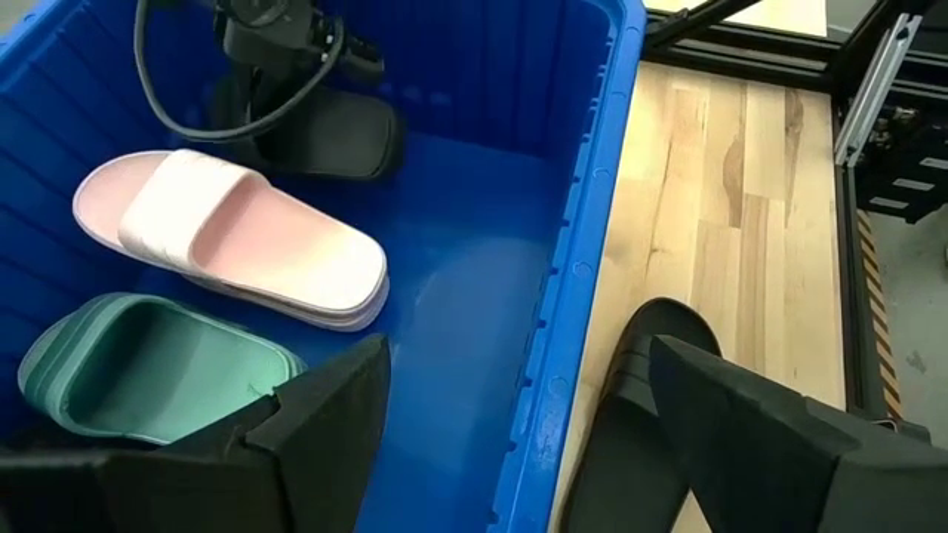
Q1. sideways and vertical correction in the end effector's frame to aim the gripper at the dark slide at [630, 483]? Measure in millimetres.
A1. Shift 106 mm right and 223 mm down.

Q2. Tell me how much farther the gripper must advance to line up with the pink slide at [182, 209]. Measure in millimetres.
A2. Estimated 262 mm.

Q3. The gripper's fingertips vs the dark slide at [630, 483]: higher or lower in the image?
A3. The gripper's fingertips are higher in the image.

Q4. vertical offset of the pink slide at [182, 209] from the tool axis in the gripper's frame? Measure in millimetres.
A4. Shift 25 mm down.

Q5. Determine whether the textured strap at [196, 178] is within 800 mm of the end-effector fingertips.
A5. yes

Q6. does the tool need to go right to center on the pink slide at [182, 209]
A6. no

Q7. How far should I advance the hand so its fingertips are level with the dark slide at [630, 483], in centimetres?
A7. 19.3 cm in the pointing direction.

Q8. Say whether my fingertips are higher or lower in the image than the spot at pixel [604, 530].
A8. In the image, the fingertips appear higher than the spot at pixel [604, 530].

